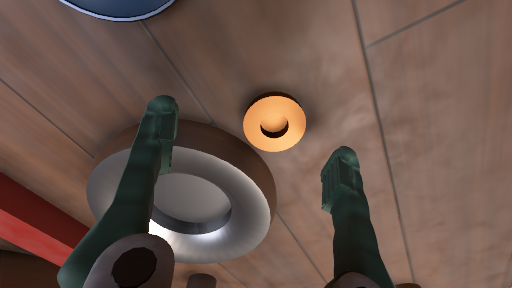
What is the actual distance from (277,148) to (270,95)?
4.5cm

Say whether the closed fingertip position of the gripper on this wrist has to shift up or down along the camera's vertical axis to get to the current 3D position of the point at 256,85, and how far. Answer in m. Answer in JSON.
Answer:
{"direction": "up", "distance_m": 0.040}

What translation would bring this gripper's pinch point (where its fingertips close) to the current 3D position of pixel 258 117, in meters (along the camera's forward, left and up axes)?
(0.016, -0.002, 0.017)

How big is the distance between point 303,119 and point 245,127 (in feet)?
0.145

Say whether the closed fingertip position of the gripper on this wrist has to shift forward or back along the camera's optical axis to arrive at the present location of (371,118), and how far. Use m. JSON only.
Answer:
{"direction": "forward", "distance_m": 0.026}

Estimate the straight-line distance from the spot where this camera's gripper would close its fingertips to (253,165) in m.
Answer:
0.038

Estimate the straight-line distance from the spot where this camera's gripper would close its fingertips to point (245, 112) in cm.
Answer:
3.1

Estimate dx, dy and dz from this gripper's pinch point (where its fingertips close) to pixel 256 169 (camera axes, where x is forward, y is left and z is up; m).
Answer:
(0.033, 0.000, -0.024)

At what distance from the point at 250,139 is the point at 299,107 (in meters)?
0.045

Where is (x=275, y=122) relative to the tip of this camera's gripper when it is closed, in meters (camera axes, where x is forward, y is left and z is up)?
(0.030, -0.016, 0.015)

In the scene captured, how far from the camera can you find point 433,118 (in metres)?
0.161

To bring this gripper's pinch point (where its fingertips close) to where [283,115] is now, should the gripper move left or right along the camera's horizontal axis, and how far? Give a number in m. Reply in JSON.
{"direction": "right", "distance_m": 0.020}

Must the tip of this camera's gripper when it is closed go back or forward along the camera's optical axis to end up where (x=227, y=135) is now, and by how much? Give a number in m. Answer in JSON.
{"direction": "forward", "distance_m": 0.031}

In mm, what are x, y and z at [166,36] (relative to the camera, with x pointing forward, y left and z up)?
(133, 58, 70)

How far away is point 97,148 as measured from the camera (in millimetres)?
183

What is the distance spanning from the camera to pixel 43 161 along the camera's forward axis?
7.55 inches

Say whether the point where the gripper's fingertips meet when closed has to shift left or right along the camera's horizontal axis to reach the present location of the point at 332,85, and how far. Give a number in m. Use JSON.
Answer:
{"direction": "right", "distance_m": 0.055}

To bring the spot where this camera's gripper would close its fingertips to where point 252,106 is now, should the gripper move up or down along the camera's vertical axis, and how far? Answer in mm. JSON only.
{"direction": "up", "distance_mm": 25}

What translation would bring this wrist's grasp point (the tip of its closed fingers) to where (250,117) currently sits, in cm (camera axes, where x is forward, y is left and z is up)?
(1.7, 0.4, 1.7)

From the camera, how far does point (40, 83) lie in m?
0.151
